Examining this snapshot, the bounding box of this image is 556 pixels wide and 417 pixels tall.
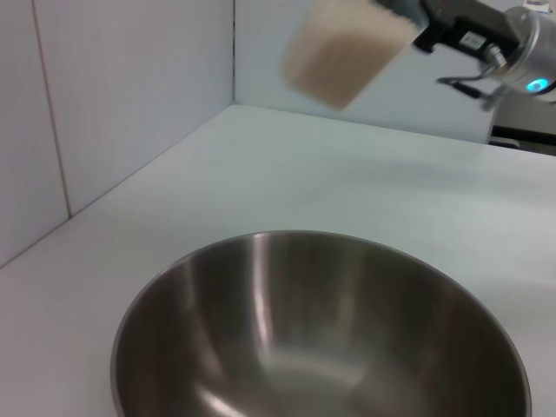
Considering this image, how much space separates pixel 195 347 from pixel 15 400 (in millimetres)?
126

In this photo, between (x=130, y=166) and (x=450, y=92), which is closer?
(x=130, y=166)

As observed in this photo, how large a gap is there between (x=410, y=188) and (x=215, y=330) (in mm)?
349

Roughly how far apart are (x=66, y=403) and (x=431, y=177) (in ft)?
1.578

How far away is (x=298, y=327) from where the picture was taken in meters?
0.401

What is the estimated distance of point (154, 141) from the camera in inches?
26.06

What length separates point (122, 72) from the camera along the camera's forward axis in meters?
0.572

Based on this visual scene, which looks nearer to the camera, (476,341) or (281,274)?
(476,341)

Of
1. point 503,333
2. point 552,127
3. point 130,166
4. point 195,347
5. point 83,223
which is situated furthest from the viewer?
point 552,127

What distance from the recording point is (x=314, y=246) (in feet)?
1.299

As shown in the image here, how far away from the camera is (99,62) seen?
53.5cm

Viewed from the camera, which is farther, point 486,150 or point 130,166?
point 486,150

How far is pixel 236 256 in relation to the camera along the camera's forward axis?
1.237 ft

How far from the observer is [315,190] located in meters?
0.622

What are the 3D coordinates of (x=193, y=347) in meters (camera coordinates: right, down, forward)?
(-0.053, 0.092, 0.356)

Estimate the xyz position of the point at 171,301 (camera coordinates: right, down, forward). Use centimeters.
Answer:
(-6.4, 5.8, 33.8)

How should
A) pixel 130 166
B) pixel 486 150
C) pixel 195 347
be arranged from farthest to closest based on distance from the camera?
pixel 486 150 → pixel 130 166 → pixel 195 347

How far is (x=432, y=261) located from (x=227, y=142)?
1.120 ft

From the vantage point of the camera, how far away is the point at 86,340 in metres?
0.406

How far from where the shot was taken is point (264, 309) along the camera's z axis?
1.292ft

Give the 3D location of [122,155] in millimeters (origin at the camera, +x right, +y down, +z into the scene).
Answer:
(-171, -63, 608)

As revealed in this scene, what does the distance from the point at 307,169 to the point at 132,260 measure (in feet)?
0.871

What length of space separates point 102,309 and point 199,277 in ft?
0.405
